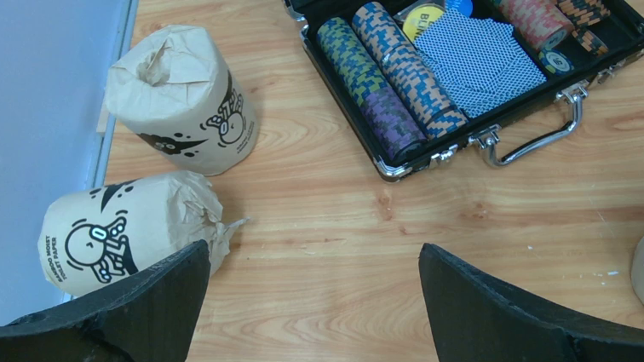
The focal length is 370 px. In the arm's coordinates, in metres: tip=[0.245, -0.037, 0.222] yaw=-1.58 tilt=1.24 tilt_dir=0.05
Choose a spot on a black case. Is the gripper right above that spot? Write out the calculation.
Black case: at (625, 31)
Spot straight below the gripper: (351, 302)
Offset right in the picture: about 0.282 m
Offset up in the picture: about 0.259 m
Picture right, in the arm's axes = (cos(yaw), sin(yaw)) = (cos(-1.58), sin(-1.58)) = (-0.009, -1.000)
Picture up, in the arm's axes = (-sin(yaw), cos(yaw)) = (1.000, -0.009)
Move = offset right * picture right + offset up * picture up = 0.282 * (-0.009, -1.000) + 0.259 * (1.000, -0.009) = (0.256, -0.284) m
Target = tip + move = (0.245, -0.037) + (0.256, -0.284) = (0.501, -0.321) m
Distance to move = sqrt(0.256^2 + (-0.284)^2) = 0.382 m
Lined up (within 0.02 m)? 0.382 >= 0.02, so no
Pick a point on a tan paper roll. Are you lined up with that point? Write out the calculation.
Tan paper roll: at (118, 226)
Spot straight below the gripper: (351, 302)
Offset right in the picture: about -0.177 m
Offset up in the picture: about 0.049 m
Picture right, in the arm's axes = (cos(yaw), sin(yaw)) = (cos(-1.58), sin(-1.58)) = (-0.009, -1.000)
Picture up, in the arm's axes = (-sin(yaw), cos(yaw)) = (1.000, -0.009)
Move = offset right * picture right + offset up * picture up = -0.177 * (-0.009, -1.000) + 0.049 * (1.000, -0.009) = (0.051, 0.177) m
Target = tip + move = (0.245, -0.037) + (0.051, 0.177) = (0.296, 0.140) m
Distance to move = sqrt(0.051^2 + 0.177^2) = 0.184 m
Lined up (within 0.02 m)? 0.184 >= 0.02, so no
